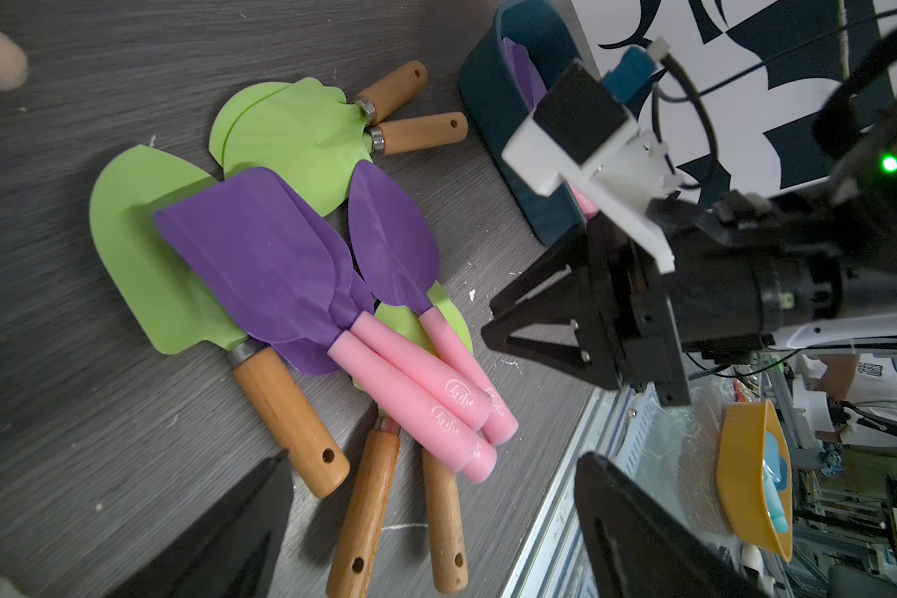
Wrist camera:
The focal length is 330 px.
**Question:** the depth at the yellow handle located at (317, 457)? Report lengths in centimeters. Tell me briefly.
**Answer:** Close to 17.1 cm.

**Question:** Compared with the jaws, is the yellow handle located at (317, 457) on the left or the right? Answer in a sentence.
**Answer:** The answer is left.

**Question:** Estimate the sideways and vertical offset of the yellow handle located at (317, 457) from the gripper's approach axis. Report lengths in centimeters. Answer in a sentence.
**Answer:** Go 5.6 cm to the left and 6.2 cm down.

